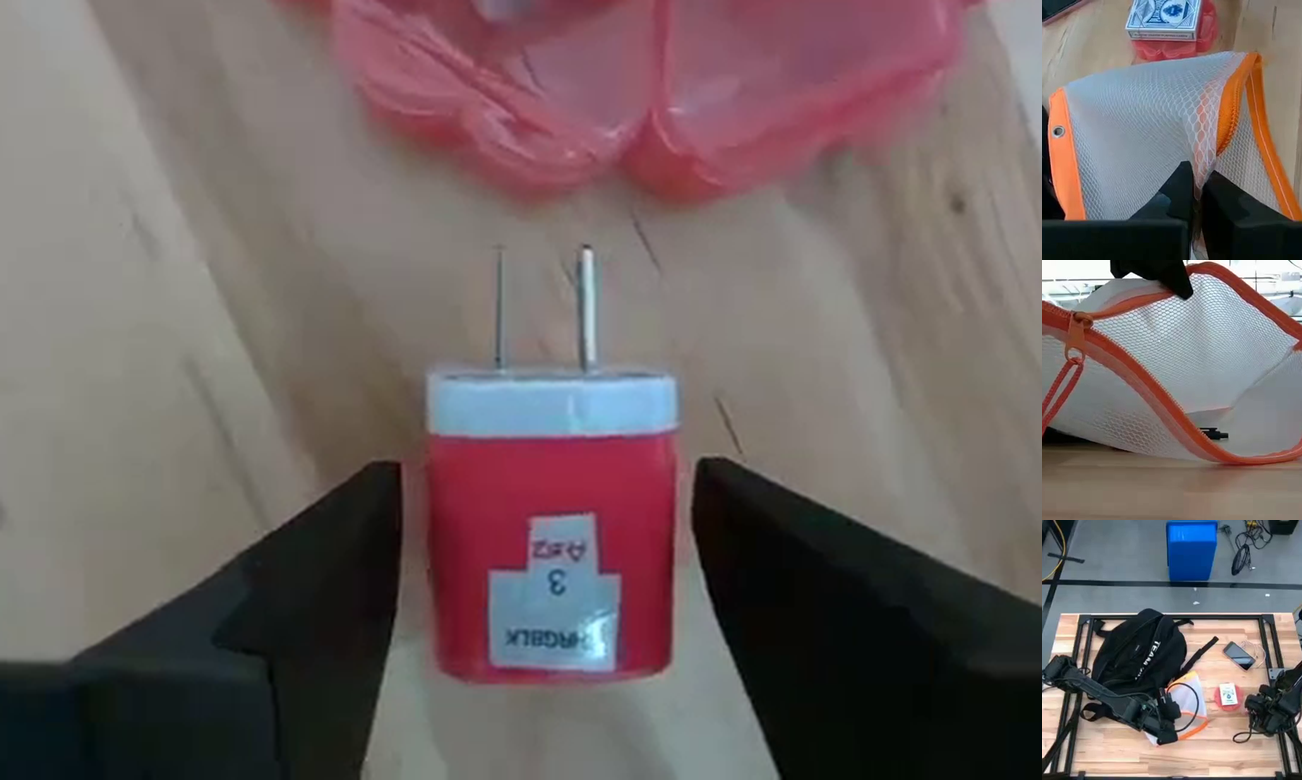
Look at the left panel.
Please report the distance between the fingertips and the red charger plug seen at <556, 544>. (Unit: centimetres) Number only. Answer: 1.6
